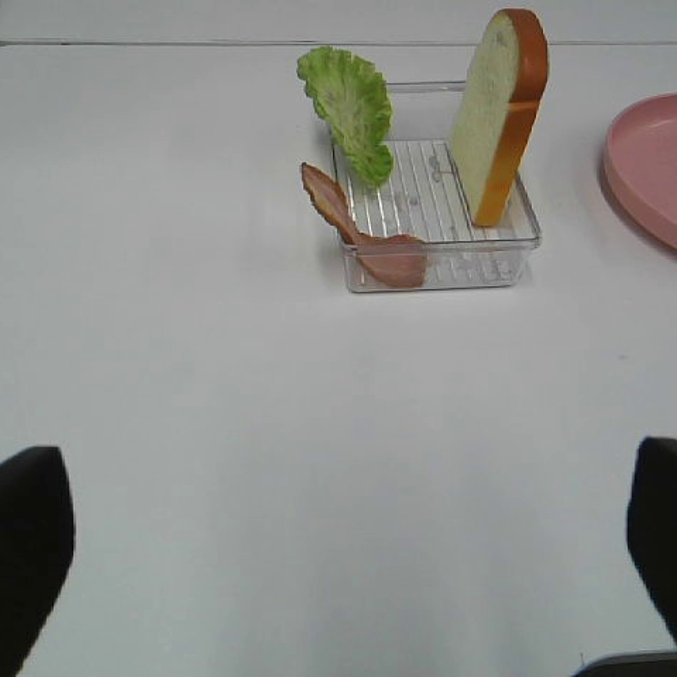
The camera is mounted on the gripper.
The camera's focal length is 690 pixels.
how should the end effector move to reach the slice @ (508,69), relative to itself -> Right: 0.110 m, then up: 0.055 m, then forward: 0.381 m
